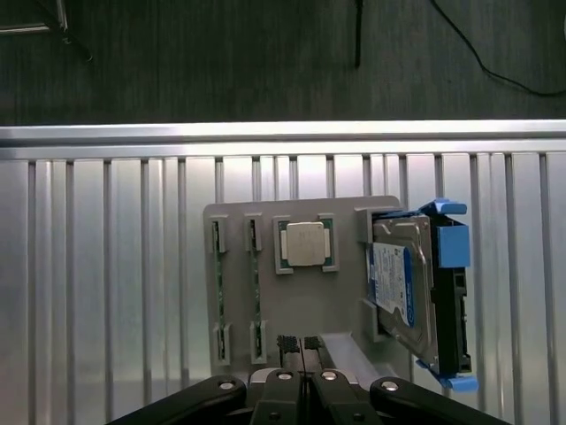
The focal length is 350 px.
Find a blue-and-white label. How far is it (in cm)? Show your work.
Pixel: (398, 288)
Opposite edges: (390, 244), (393, 313)
Size in the image = √((393 − 390)² + (313 − 244)²) = 69 px
True size ≈ 5.7 cm
Distance = focal length × true size ÷ size in the image = 350 × 5.7 ÷ 69 = 28.9 cm
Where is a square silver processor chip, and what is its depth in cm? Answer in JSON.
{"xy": [305, 243], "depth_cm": 35.2}
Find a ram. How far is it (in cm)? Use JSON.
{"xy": [256, 288], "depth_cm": 35.8}
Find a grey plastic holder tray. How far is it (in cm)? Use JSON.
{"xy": [301, 301], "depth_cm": 36.3}
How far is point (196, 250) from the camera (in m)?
0.367
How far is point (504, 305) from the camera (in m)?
0.378
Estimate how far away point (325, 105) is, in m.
1.234
